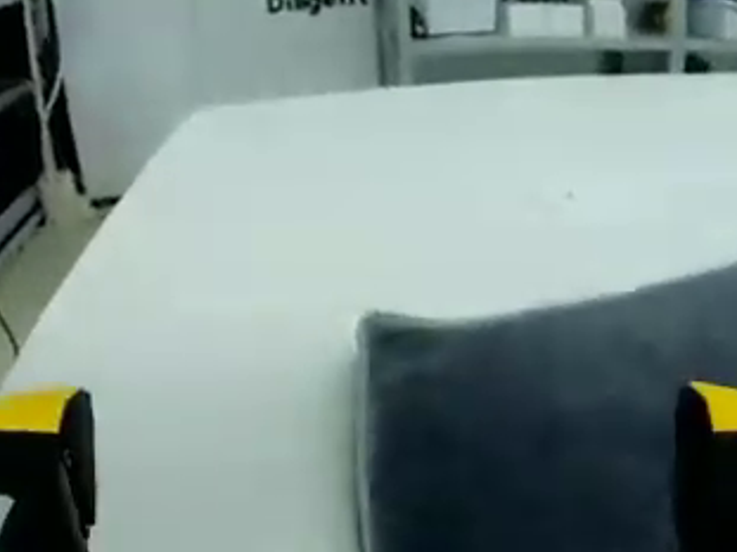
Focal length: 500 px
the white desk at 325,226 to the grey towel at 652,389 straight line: 306 millimeters
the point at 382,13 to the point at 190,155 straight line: 2054 millimeters
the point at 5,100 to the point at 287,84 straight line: 1472 millimeters
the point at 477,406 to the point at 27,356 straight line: 298 millimeters
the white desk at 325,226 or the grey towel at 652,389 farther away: the white desk
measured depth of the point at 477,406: 257 millimeters
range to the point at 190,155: 664 millimeters
